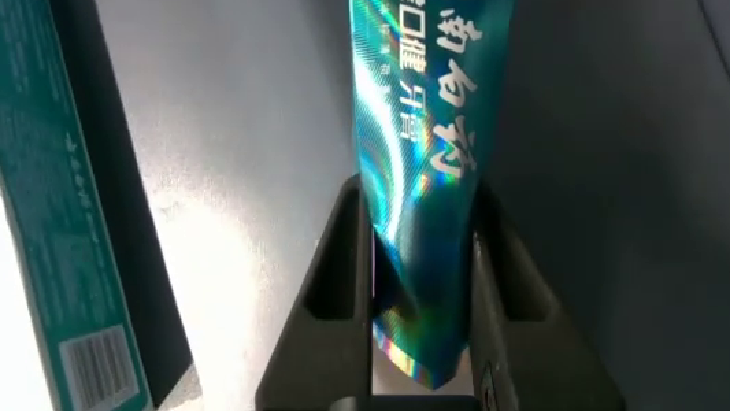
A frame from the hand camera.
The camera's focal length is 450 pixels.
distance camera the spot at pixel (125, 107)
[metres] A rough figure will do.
0.18 metres
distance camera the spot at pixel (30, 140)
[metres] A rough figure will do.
0.14 metres
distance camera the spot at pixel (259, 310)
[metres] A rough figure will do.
0.18 metres
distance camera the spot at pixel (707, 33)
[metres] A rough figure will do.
0.20 metres
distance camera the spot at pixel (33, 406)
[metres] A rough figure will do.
0.12 metres
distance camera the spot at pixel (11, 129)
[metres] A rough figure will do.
0.13 metres
